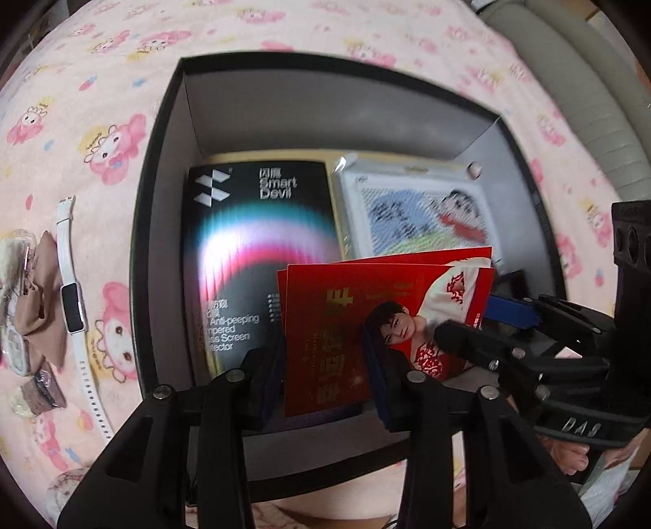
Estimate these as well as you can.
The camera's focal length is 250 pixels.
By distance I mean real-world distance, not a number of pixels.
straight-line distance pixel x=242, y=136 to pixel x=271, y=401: 188 mm
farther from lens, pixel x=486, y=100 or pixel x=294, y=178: pixel x=486, y=100
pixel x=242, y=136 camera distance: 175 mm
